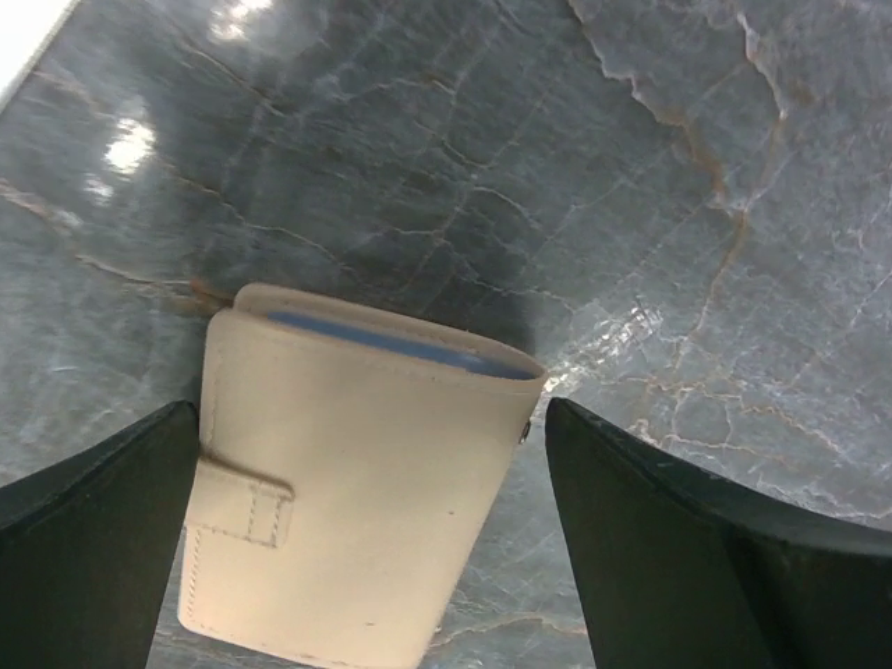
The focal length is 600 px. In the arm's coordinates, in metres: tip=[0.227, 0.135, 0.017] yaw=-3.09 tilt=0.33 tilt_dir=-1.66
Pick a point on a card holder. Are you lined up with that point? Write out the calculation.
Card holder: pixel (365, 403)
Where the gripper would land: (369, 411)
Offset right in the image ≈ -0.001 m
Offset up in the image ≈ 0.010 m
Image right, in the arm's axes = (cos(yaw), sin(yaw)) = (cos(-3.09), sin(-3.09)) = (-0.999, -0.052)
Image up, in the arm's axes = (-sin(yaw), cos(yaw)) = (0.052, -0.999)
Move = offset right × image right + offset up × image up = -0.001 × (-0.999, -0.052) + 0.010 × (0.052, -0.999) = (0.002, -0.010) m
Goal = tip + move = (0.227, 0.135) + (0.002, -0.010) = (0.229, 0.125) m
Length of the move = √(0.002² + (-0.010)²) = 0.010 m
Lined up (within 0.02 m)? 0.010 < 0.02, so yes
